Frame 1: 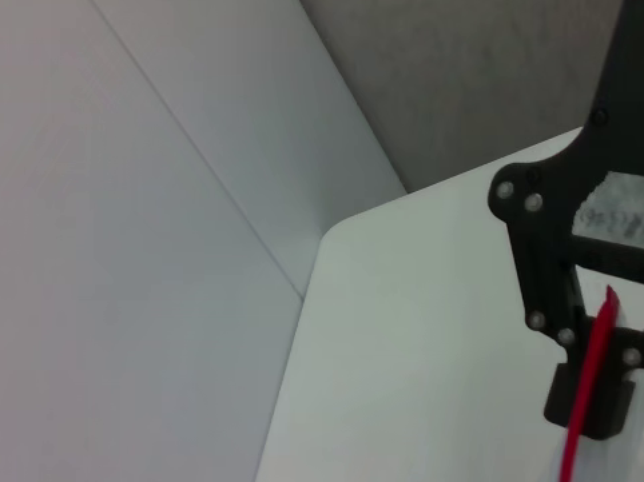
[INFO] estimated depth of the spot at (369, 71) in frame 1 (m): 0.969
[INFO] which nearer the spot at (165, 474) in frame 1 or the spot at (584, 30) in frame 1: spot at (165, 474) in frame 1
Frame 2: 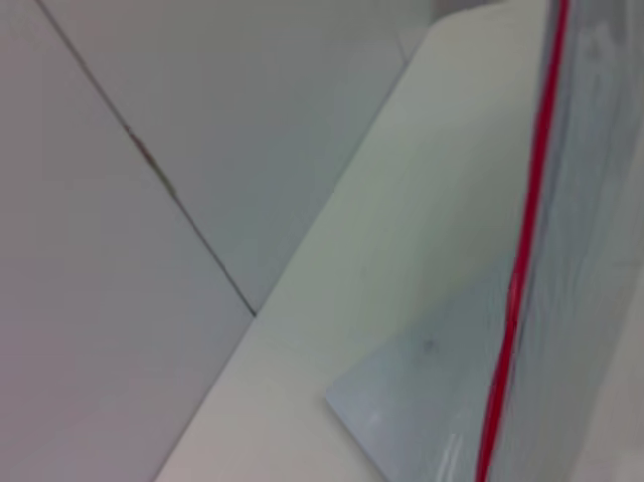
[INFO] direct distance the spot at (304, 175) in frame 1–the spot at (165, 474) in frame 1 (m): 0.382
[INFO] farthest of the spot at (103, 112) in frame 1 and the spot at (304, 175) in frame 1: spot at (304, 175) in frame 1
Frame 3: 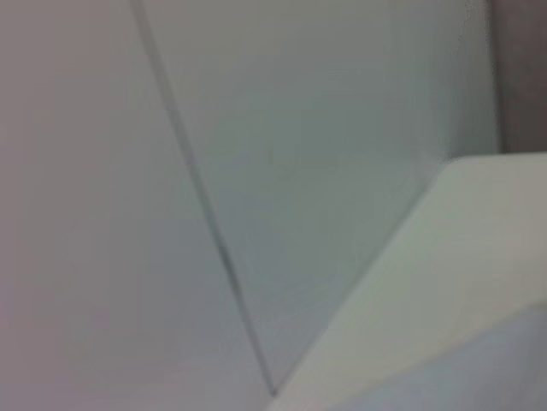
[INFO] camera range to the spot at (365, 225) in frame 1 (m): 0.805
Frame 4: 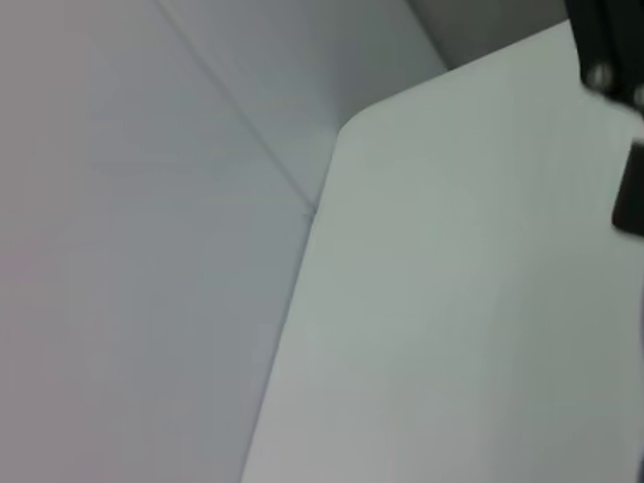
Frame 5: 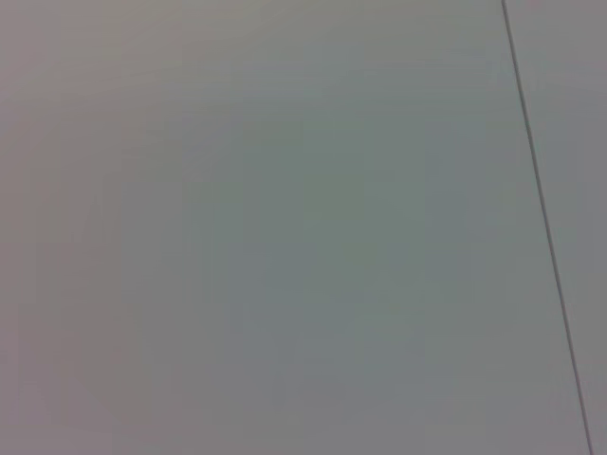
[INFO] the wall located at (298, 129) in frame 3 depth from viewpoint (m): 0.478
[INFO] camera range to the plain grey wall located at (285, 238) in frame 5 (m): 0.280
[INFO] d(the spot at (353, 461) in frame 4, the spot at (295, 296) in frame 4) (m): 0.163
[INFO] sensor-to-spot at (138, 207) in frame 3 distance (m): 0.343
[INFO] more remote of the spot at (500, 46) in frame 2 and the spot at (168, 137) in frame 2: spot at (500, 46) in frame 2
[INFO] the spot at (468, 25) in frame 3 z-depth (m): 0.809
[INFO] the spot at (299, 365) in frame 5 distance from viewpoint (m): 0.273
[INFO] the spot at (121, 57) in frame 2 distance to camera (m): 0.365
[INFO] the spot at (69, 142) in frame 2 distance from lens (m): 0.337
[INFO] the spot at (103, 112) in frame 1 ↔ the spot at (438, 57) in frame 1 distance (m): 0.511
